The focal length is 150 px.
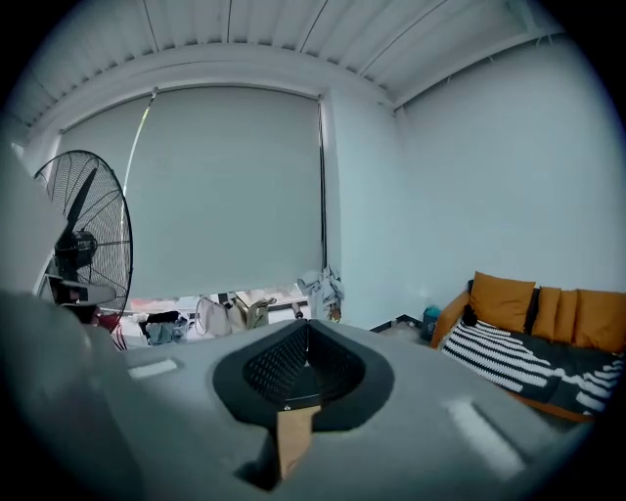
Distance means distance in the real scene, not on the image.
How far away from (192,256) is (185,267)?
0.331 feet

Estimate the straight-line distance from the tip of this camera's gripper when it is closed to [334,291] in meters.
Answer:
0.974

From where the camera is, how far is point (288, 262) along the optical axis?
1240 mm

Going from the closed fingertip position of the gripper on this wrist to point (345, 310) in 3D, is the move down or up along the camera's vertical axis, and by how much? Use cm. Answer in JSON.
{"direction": "down", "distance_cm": 46.6}

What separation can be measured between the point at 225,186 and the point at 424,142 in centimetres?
200.2

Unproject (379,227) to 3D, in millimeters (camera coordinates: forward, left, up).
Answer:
(1254, -617, 194)

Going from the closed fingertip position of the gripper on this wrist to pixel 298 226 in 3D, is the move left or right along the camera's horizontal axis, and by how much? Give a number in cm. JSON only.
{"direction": "left", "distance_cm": 9.1}

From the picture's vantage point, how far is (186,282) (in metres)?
0.918

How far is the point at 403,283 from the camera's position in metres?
1.459

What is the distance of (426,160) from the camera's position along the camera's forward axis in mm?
1191

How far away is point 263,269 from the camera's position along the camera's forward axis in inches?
45.69

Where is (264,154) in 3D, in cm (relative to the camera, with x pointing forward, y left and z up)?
(107.1, 37.6, 78.2)

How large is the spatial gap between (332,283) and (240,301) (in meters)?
0.688

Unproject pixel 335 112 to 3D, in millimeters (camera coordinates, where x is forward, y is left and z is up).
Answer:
(1035, -230, 1226)

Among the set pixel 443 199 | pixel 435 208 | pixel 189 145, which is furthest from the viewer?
pixel 435 208

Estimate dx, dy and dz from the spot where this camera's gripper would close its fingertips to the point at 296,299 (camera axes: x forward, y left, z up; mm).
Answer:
(1251, 120, -429)

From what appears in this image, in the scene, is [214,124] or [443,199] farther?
[443,199]

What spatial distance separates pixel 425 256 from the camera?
52.86 inches

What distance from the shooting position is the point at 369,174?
46.76 inches

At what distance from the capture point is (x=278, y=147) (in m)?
1.107

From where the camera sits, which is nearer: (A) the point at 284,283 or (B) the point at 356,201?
(B) the point at 356,201

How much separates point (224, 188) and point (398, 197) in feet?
5.250

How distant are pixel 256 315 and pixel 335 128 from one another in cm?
156.8

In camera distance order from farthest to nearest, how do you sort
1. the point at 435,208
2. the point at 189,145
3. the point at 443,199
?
the point at 435,208, the point at 443,199, the point at 189,145

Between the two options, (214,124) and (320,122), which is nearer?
(214,124)

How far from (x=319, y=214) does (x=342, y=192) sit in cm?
30.7

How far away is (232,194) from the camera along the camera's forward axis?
3.330ft
